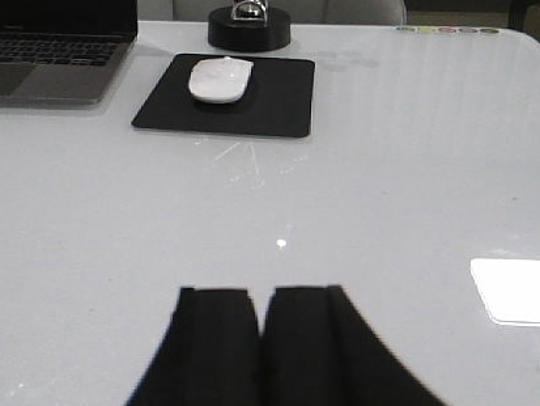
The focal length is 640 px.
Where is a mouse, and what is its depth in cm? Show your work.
Pixel: (219, 79)
Endpoints: (188, 79), (247, 79)
Size in the image = 247 - 188 = 59 px
True size: about 5.8 cm
Distance from the camera = focal length * true size / size in the image = 640 * 5.8 / 59 = 62.9 cm
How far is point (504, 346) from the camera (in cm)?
35.4
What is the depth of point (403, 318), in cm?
37.1
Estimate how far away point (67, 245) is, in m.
0.428
